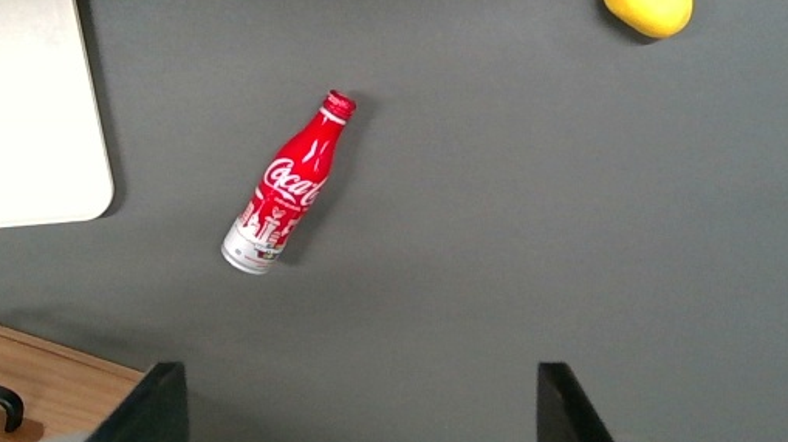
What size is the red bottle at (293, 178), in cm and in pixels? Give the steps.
True size ≈ 19.0 cm
Opposite edges: (240, 268), (344, 96)
Size in the image = √((344 − 240)² + (268 − 96)²) = 201 px
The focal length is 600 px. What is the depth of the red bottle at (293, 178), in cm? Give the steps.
Depth = focal length × true size ÷ size in the image = 600 × 19.0 ÷ 201 = 56.7 cm
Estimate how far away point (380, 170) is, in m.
0.588
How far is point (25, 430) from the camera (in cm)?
52.6
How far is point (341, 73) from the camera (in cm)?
56.8
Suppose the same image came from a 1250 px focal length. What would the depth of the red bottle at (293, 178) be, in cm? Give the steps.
Depth = focal length × true size ÷ size in the image = 1250 × 19.0 ÷ 201 = 118.2 cm
